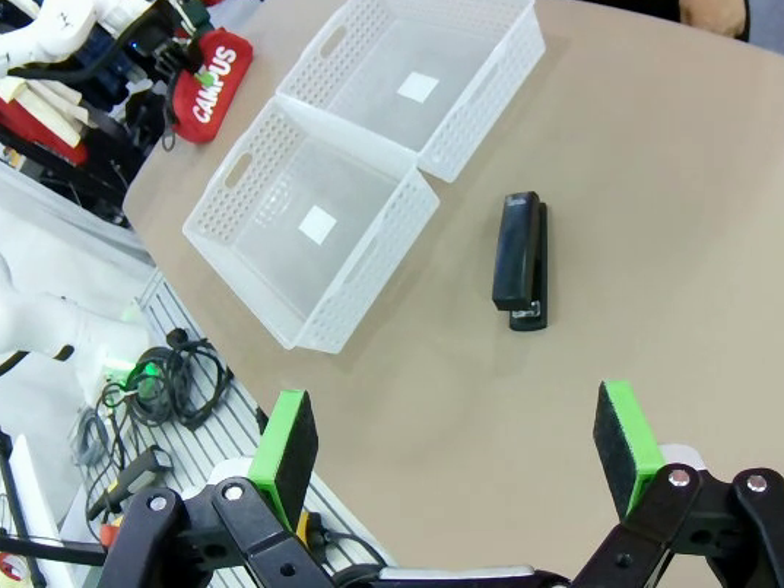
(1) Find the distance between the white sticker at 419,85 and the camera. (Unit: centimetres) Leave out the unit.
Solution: 63.2
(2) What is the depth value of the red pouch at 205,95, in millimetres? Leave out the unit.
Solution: 811
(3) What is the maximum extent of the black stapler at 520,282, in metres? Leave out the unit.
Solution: 0.119
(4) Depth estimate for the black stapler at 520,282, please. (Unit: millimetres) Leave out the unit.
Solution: 410
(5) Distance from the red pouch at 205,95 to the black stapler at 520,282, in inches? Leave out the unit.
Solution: 26.7
